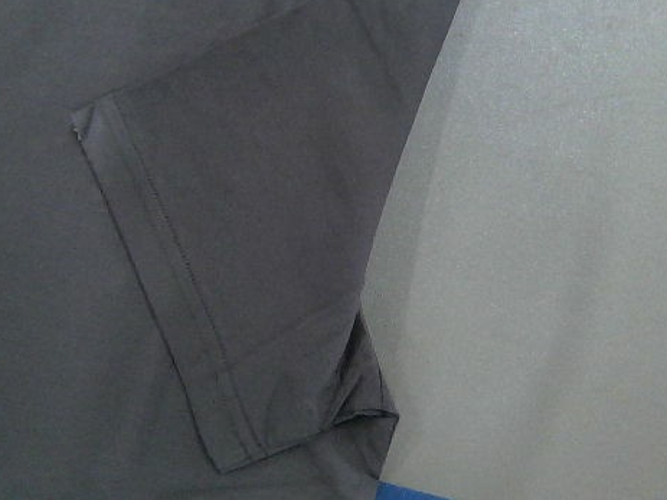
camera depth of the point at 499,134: 29 centimeters
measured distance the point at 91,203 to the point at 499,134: 19 centimeters
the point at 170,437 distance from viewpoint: 29 centimeters
